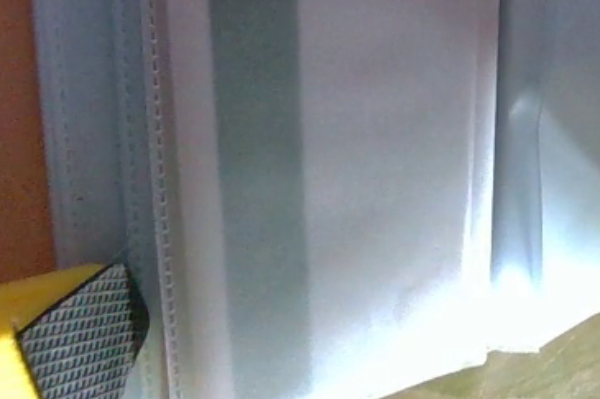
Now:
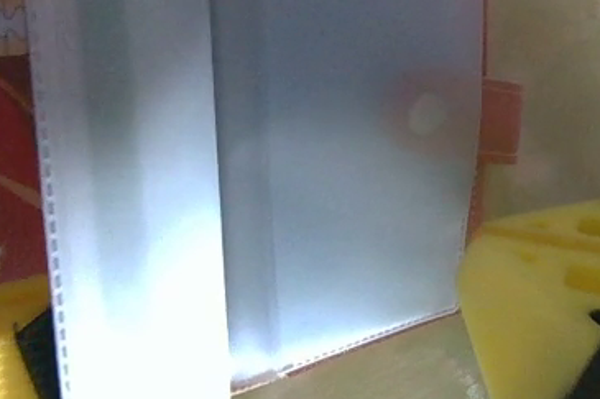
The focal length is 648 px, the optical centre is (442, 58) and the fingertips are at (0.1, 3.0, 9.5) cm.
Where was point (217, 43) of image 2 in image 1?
out of view
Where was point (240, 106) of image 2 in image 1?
[524, 47]
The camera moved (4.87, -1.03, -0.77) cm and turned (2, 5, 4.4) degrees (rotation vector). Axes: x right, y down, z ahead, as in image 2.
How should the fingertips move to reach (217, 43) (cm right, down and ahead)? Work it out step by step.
Same point in image 1: out of view, so can't triangulate
Estimated depth ~ 12.4 cm
Right of the camera = (x - centre x) * depth / focal length = (217 - 442) * 12.4 / 648 = -4.3 cm
Down from the camera = (y - centre y) * depth / focal length = (43 - 58) * 12.4 / 648 = -0.3 cm
Offset = (right, down, depth) - fingertips = (-4.3, -0.3, 12.4) - (0.1, 3.0, 9.5) = (-4.4, -3.3, 2.9) cm
Between the fingers? no
